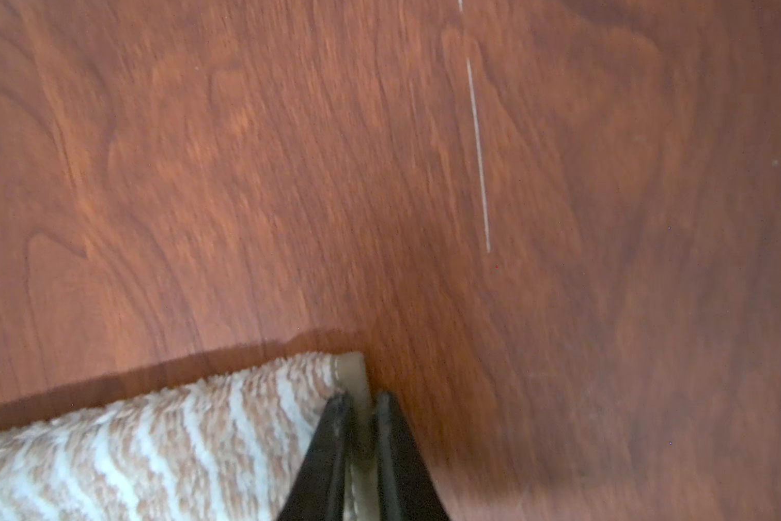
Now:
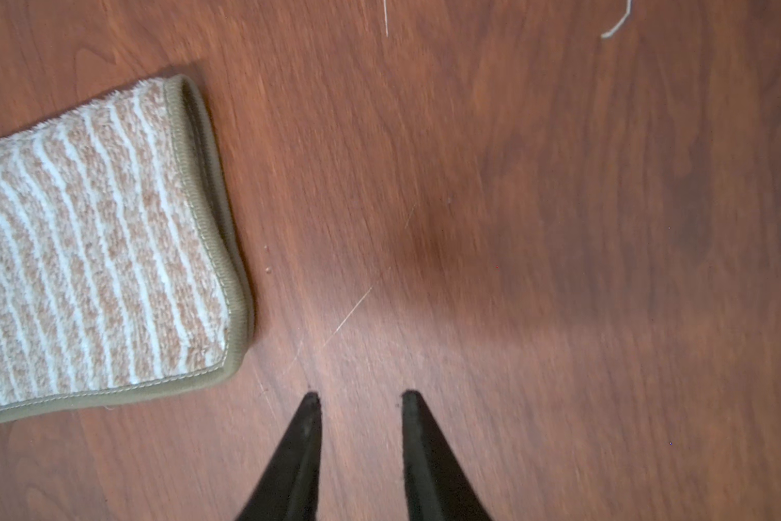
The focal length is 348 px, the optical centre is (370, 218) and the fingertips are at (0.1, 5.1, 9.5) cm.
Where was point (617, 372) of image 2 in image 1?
out of view
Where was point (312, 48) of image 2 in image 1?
[378, 258]
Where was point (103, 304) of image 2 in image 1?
out of view
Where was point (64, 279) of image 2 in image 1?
out of view
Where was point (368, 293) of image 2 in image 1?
out of view
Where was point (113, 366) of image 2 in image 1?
out of view
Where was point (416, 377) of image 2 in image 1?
out of view
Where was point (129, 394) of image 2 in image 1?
out of view
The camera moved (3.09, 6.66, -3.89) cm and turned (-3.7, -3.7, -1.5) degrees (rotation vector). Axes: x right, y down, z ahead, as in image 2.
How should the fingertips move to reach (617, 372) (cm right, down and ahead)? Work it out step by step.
In image 1: out of view, so can't triangulate
Estimated depth ≈ 12.7 cm
Right of the camera ≈ 9.1 cm
Down from the camera ≈ 5.3 cm
Offset = (right, down, depth) - fingertips = (9.1, 5.3, 12.7) - (0.1, 5.1, 9.5) = (9.0, 0.2, 3.2) cm
Between the fingers? no
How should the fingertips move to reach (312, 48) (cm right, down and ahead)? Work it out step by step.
In image 1: (378, 258)
Lens distortion: small
Corrected for the turn = (378, 258) rotated by (3.7, 3.7, 1.5) degrees = (400, 236)
Shift in y = 236 - 48 = 188 px
Pixels from centre = 236 - 218 = 18 px
Depth = (focal length × move down - pixels from centre × move ahead) / shift = (348 × 6.66 - 18 × (-3.89)) / 188 = (2317.68 - (-70.02)) / 188 = 2387.7 / 188 = 12.7 cm
Right of the camera ≈ -2.1 cm
Down from the camera ≈ -5.8 cm
Offset = (right, down, depth) - fingertips = (-2.1, -5.8, 12.7) - (0.1, 5.1, 9.5) = (-2.2, -10.9, 3.2) cm
Between the fingers? no
